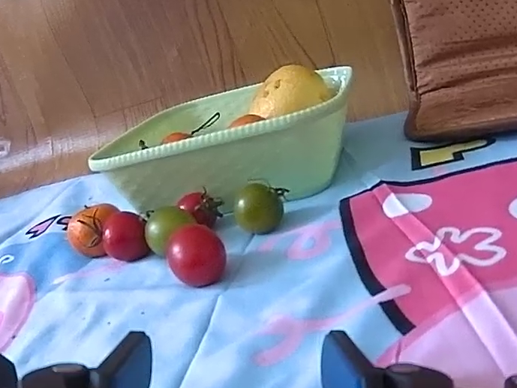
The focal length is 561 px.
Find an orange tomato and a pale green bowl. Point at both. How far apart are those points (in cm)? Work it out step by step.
Orange tomato: pixel (90, 228), depth ≈ 32.8 cm
Pale green bowl: pixel (240, 161), depth ≈ 32.2 cm
Gap across the image ≈ 9.8 cm
Depth gap = 32.8 − 32.2 = 0.6 cm
Total distance = √(gap across the image² + depth gap²) = √(9.8² + 0.6²) = 9.8 cm
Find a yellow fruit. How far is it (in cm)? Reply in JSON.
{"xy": [290, 89], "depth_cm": 39.6}
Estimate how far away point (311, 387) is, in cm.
18.1
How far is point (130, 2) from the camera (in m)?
0.511
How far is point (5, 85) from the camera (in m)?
0.607
